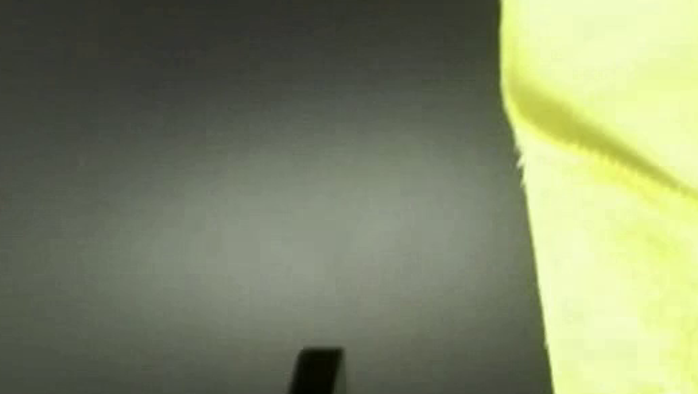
Between the surface at (279, 162) and the surface at (491, 112), the greater distance from the camera belongs to the surface at (279, 162).
Ranking the surface at (581, 65) and the surface at (22, 204) by depth, the farther comes out as the surface at (22, 204).
In camera coordinates, the surface at (499, 2) has a depth of 308 millimetres.
Looking through the camera, the surface at (430, 301) is about 322 millimetres away.
From the viewpoint of this photo, the surface at (629, 10) is 282 millimetres away.
